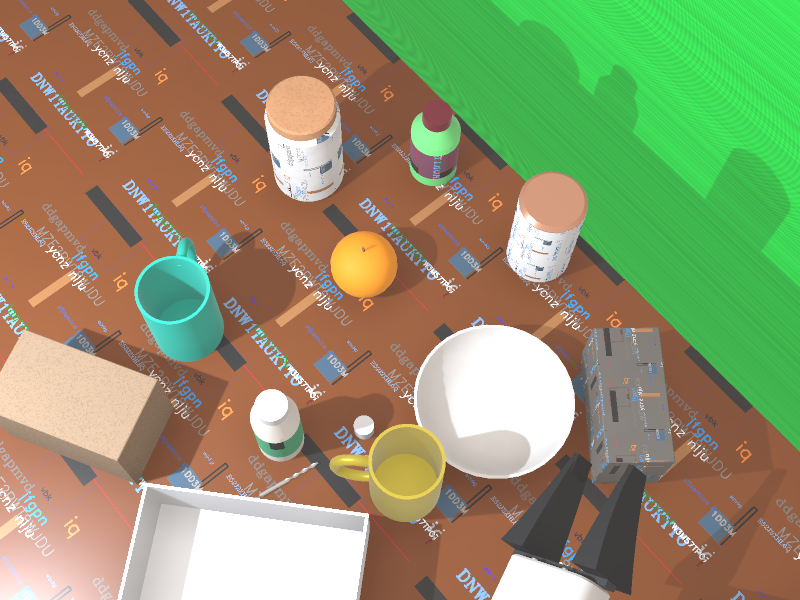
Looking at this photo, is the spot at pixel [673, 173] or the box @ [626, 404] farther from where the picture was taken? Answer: the spot at pixel [673, 173]
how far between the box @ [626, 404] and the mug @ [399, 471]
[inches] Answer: 8.8 inches
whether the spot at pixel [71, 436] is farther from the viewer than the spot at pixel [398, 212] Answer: no
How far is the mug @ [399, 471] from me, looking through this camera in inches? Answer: 41.9 inches
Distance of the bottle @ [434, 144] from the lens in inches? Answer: 44.2 inches
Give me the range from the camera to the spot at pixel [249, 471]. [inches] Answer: 42.0 inches
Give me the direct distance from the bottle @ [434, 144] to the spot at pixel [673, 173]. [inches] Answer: 17.4 inches
